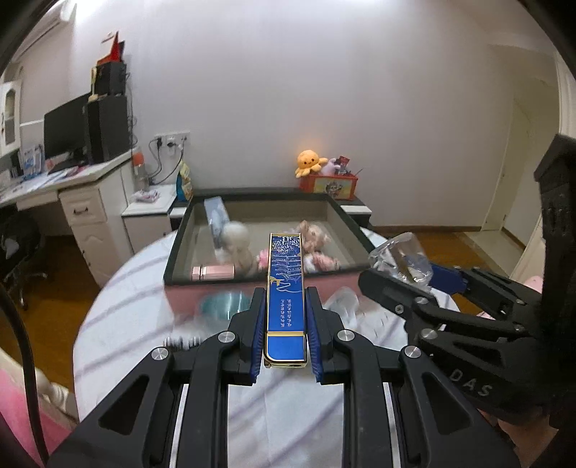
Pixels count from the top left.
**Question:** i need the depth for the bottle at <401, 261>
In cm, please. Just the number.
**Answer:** 11.9

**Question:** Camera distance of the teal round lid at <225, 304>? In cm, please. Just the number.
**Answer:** 20.6

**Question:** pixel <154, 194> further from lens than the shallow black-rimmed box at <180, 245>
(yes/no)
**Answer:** Yes

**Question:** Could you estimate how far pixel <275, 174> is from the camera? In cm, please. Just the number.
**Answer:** 139.1

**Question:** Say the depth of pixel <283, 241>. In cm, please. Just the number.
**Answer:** 13.4

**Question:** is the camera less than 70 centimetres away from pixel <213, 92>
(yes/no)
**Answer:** No

